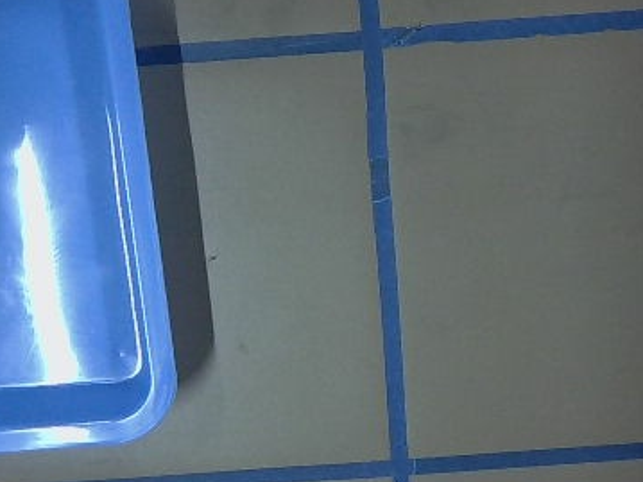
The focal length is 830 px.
Along the viewing direction, how far away is the surface at (137,335) (mm)?
472 millimeters
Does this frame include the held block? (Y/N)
N
Camera distance of the tray (mm)?
427 millimeters
What's the camera depth reading for the surface at (411,334) (mm)?
462 millimeters
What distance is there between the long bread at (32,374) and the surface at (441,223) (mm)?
I can't spot any long bread.
